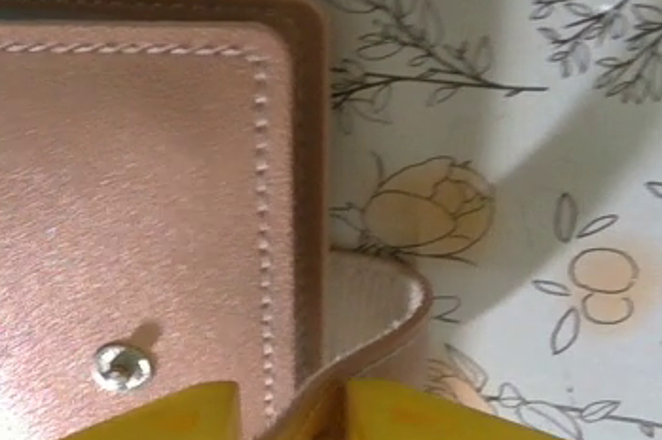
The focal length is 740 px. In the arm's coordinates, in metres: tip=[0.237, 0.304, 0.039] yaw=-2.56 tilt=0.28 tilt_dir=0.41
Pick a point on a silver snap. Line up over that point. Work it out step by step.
Silver snap: pixel (120, 363)
Where the gripper would land: (293, 416)
Error right in the picture ≈ -0.029 m
Error up in the picture ≈ -0.004 m
Picture right, in the arm's axes = (cos(yaw), sin(yaw)) = (cos(-2.56), sin(-2.56)) = (-0.836, -0.549)
Picture up, in the arm's axes = (-sin(yaw), cos(yaw)) = (0.549, -0.836)
Move = error right * picture right + error up * picture up = -0.029 * (-0.836, -0.549) + (-0.004) * (0.549, -0.836) = (0.022, 0.019) m
Target = tip + move = (0.237, 0.304) + (0.022, 0.019) = (0.259, 0.323) m
Distance to move = sqrt(0.022^2 + 0.019^2) = 0.029 m
Lined up before moving (within 0.02 m)? 0.029 >= 0.02, so no
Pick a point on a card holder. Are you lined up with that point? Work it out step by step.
Card holder: pixel (71, 167)
Where the gripper would land: (293, 416)
Error right in the picture ≈ -0.031 m
Error up in the picture ≈ 0.029 m
Picture right, in the arm's axes = (cos(yaw), sin(yaw)) = (cos(-2.56), sin(-2.56)) = (-0.836, -0.549)
Picture up, in the arm's axes = (-sin(yaw), cos(yaw)) = (0.549, -0.836)
Move = error right * picture right + error up * picture up = -0.031 * (-0.836, -0.549) + 0.029 * (0.549, -0.836) = (0.042, -0.007) m
Target = tip + move = (0.237, 0.304) + (0.042, -0.007) = (0.279, 0.297) m
Distance to move = sqrt(0.042^2 + (-0.007)^2) = 0.043 m
Lined up (within 0.02 m)? 0.043 >= 0.02, so no
